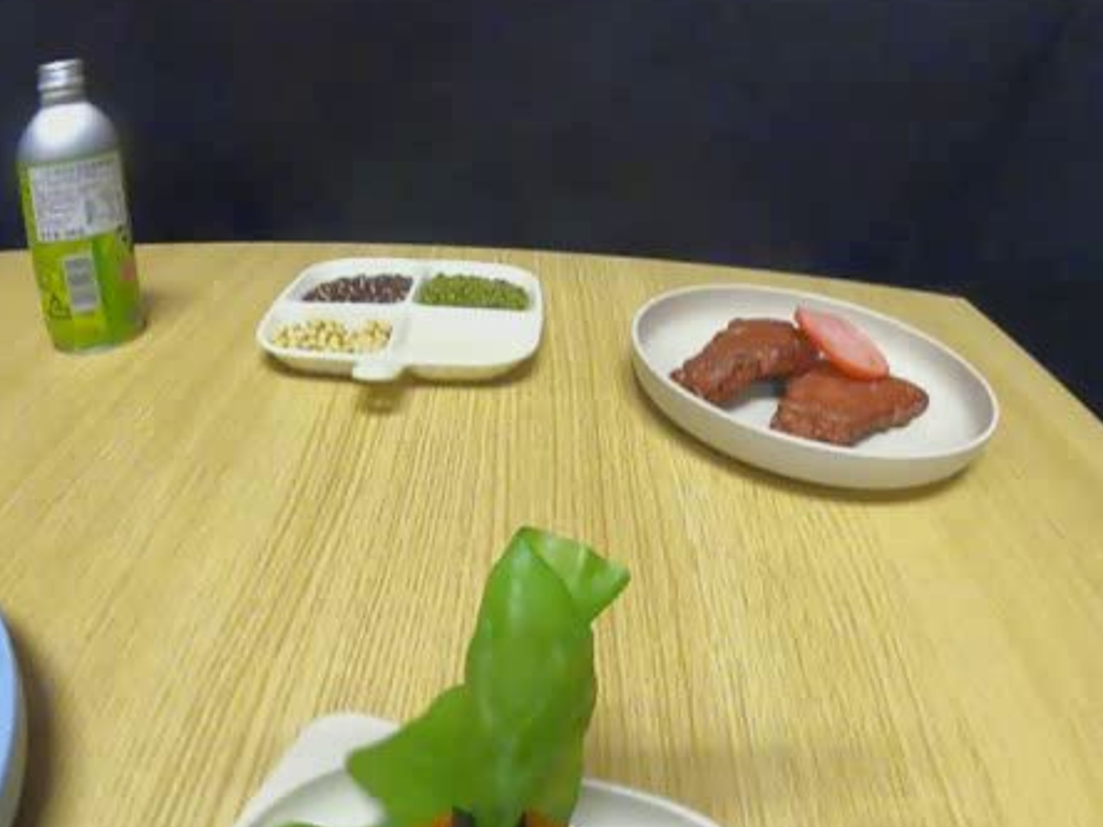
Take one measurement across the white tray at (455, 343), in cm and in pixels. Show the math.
Physical size ≈ 16.9 cm
Edges: (262, 319), (542, 319)
Apparent size = 542 − 262 = 280 px
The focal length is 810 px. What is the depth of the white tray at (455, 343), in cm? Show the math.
Depth = focal length × physical size / apparent size = 810 × 16.9 / 280 = 48.9 cm
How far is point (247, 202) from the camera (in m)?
0.684
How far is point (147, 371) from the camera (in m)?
0.439
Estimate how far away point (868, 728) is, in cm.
24.1
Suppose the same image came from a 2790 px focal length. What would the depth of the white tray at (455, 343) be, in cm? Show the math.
Depth = focal length × physical size / apparent size = 2790 × 16.9 / 280 = 168.4 cm
